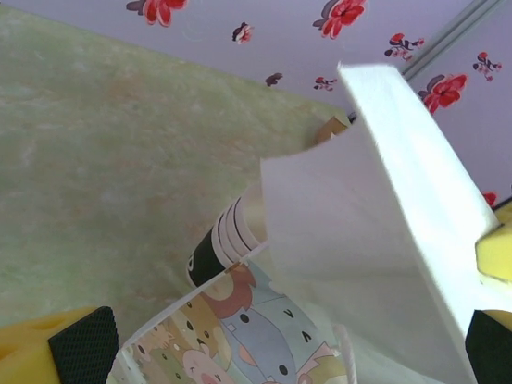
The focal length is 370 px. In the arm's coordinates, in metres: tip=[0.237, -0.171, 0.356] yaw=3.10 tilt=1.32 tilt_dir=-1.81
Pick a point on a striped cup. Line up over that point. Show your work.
Striped cup: at (217, 246)
Spot straight below the gripper: below the picture
Gap right in the picture ≈ 0.075 m
Gap up in the picture ≈ 0.173 m
Picture right, in the arm's axes = (cos(yaw), sin(yaw)) = (cos(3.10), sin(3.10)) = (-0.999, 0.042)
Picture up, in the arm's axes = (-sin(yaw), cos(yaw)) = (-0.042, -0.999)
Move = gap right · picture right + gap up · picture up = 0.075 · (-0.999, 0.042) + 0.173 · (-0.042, -0.999) = (-0.082, -0.170) m
Goal = tip + move = (0.237, -0.171) + (-0.082, -0.170) = (0.155, -0.341) m
Distance to move = √((-0.082)² + (-0.170)²) = 0.189 m
Already lined up (within 0.02 m)? 0.189 ≥ 0.02, so no
